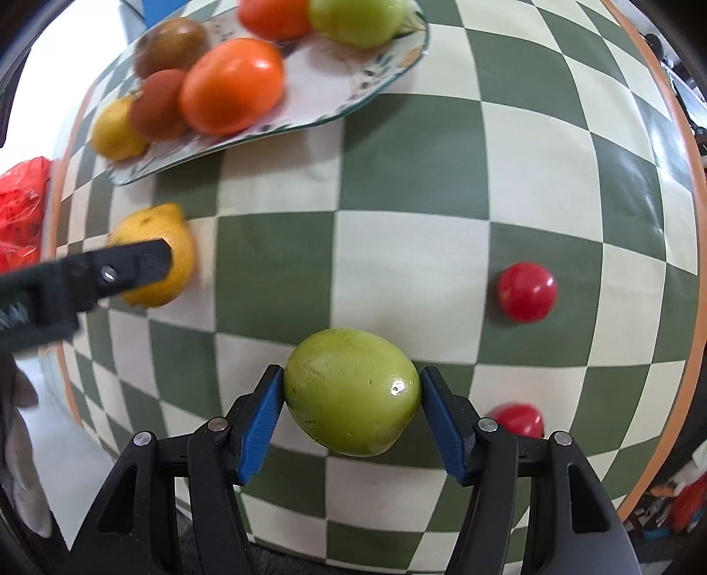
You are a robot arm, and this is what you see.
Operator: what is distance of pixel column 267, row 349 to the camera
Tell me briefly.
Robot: Pixel column 267, row 349 has a depth from the camera of 15.1 cm.
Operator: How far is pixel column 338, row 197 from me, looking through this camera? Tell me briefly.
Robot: The range from the camera to pixel column 338, row 197 is 13.3 cm.
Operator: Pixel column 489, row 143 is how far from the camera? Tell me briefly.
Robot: The camera is separated from pixel column 489, row 143 by 11.3 cm.
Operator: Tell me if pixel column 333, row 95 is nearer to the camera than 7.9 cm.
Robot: No.
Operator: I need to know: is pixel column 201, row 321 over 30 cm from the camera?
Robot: No.
